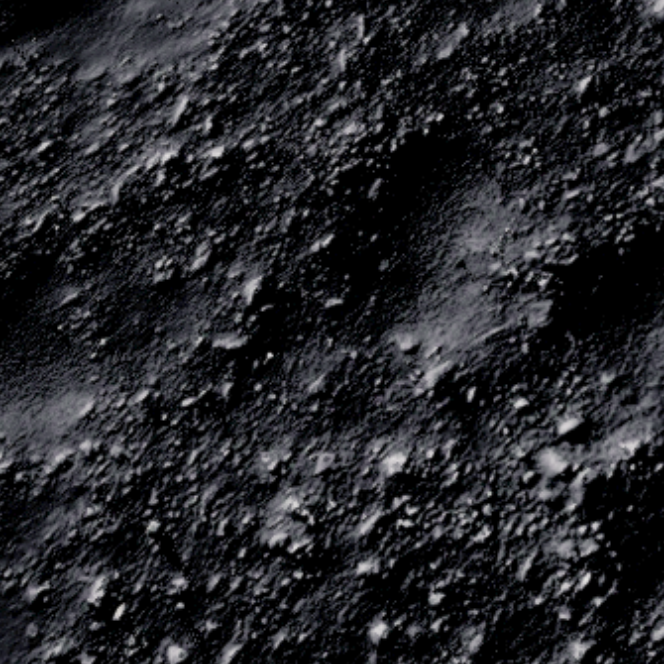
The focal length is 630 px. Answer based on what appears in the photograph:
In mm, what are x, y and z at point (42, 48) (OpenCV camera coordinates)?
(-1839, -1865, 4353)

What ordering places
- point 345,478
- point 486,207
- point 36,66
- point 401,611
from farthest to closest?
1. point 36,66
2. point 486,207
3. point 345,478
4. point 401,611

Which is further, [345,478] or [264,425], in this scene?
[264,425]

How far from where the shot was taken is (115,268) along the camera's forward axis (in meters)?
3.33

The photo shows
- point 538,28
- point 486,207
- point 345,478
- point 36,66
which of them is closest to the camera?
point 345,478

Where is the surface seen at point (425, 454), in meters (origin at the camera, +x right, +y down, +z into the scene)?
(0.36, 0.45, 2.38)

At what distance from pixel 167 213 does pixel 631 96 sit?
91.1 inches

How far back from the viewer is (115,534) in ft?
9.08

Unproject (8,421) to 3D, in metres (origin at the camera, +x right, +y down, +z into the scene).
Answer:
(-1.42, 0.38, 3.20)

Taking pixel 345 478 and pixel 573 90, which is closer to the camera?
pixel 345 478

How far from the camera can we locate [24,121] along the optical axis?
13.5ft

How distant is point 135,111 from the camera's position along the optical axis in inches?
148

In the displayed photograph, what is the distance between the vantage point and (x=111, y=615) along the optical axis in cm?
264

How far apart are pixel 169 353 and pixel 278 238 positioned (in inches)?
27.6

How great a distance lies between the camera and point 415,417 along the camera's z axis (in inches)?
96.4

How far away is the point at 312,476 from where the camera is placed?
253 cm

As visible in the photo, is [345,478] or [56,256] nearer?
[345,478]

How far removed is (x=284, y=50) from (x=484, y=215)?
1640 mm

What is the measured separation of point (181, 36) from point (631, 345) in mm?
3182

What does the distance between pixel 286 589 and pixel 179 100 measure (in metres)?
2.64

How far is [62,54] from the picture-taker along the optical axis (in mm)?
4244

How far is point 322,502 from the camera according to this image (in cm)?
247

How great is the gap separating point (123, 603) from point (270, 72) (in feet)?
8.54
